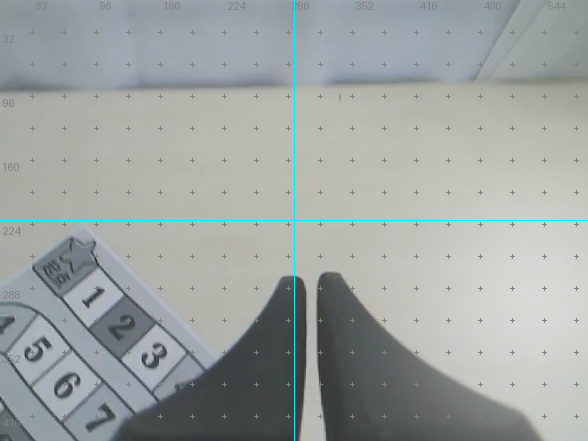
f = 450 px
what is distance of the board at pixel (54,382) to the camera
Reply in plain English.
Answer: Close to 16.7 inches.
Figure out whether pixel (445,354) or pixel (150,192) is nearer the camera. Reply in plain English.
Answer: Pixel (445,354) is the nearer one.
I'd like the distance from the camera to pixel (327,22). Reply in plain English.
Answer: Roughly 22.5 inches from the viewpoint.
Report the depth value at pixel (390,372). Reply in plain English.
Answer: Pixel (390,372) sits about 2.7 inches away.
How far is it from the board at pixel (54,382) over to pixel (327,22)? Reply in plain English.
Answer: Straight line: 19.6 inches.
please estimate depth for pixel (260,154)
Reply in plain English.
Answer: Its depth is about 22.8 inches.
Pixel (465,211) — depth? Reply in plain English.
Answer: That's 21.3 inches.
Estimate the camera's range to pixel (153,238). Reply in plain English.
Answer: Approximately 20.1 inches.
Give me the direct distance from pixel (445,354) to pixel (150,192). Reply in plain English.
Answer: The distance is about 14.6 inches.
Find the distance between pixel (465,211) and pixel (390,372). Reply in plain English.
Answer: Around 20.0 inches.
